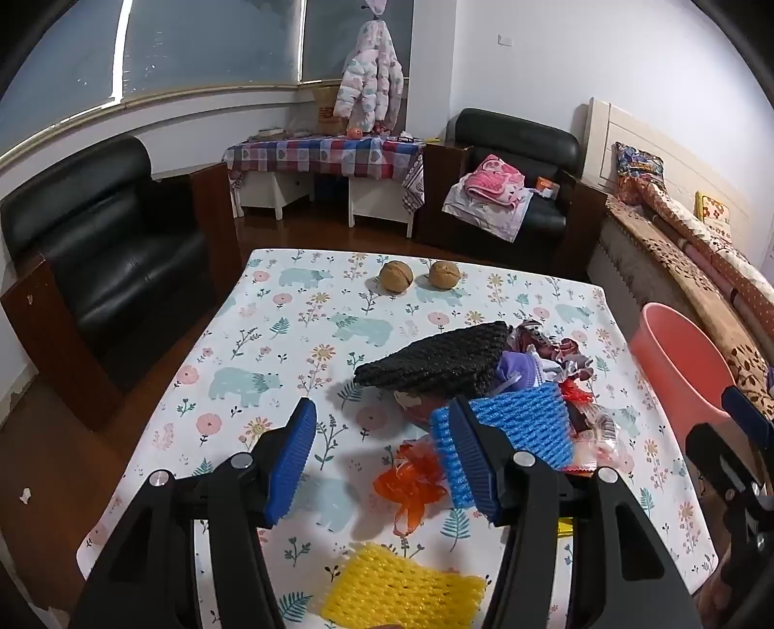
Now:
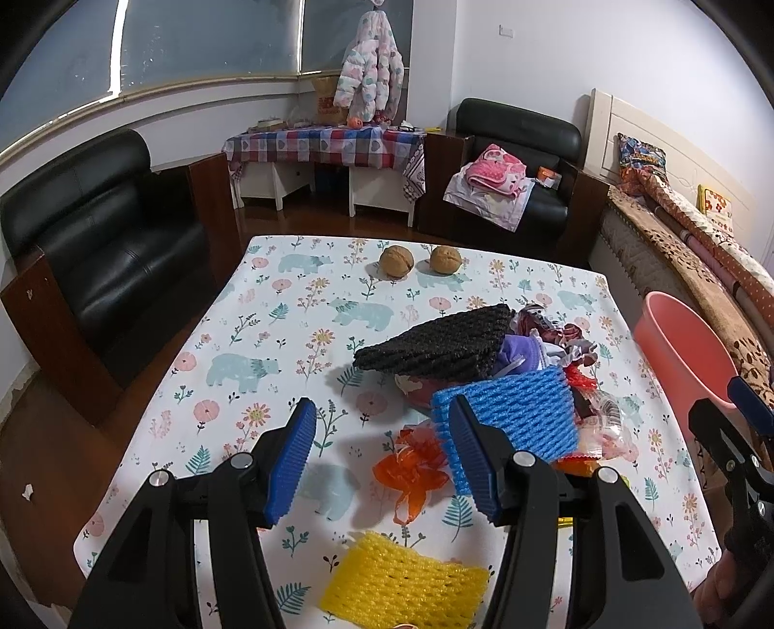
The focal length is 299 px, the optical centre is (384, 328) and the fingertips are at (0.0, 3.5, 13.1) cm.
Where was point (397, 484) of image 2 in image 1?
[396, 497]
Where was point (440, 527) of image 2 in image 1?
[439, 538]
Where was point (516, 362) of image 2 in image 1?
[513, 379]
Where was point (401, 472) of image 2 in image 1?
[400, 486]
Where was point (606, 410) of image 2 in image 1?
[601, 424]
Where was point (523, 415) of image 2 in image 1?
[519, 431]
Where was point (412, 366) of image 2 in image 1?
[411, 383]
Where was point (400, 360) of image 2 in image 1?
[400, 377]
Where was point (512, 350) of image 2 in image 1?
[509, 366]
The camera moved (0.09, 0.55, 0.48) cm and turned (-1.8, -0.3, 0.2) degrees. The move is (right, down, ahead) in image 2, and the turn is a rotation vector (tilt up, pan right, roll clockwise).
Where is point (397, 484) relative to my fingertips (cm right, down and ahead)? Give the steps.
In image 1: (396, 497)
Lens distortion: too large to triangulate
Depth by eye ≈ 15.8 cm
Right of the camera ≈ 0.8 cm
Down from the camera ≈ 9.1 cm
From the fingertips = (right, down, depth) - fingertips = (0.8, 9.1, 15.8) - (0.0, 3.5, 13.1) = (0.8, 5.6, 2.7) cm
Between the fingers? no
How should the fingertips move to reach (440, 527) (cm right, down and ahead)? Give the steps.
In image 1: (439, 538)
Lens distortion: too large to triangulate
Depth by eye ≈ 15.0 cm
Right of the camera ≈ 3.4 cm
Down from the camera ≈ 12.1 cm
From the fingertips = (right, down, depth) - fingertips = (3.4, 12.1, 15.0) - (0.0, 3.5, 13.1) = (3.4, 8.6, 1.9) cm
Between the fingers? no
